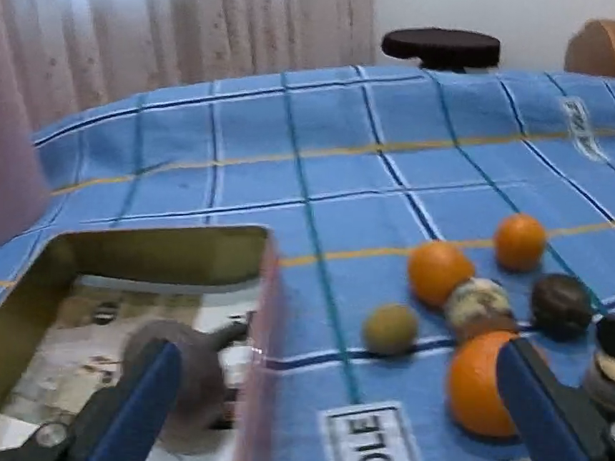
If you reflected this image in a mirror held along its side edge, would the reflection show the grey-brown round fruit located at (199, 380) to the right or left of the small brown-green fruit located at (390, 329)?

Right

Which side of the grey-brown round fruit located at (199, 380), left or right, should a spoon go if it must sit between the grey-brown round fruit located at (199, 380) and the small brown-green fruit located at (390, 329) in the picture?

Right

